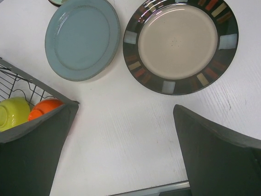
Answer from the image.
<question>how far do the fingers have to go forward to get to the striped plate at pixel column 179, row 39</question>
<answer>Approx. 23.4 centimeters.</answer>
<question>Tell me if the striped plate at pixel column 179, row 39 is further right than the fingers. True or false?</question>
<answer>true</answer>
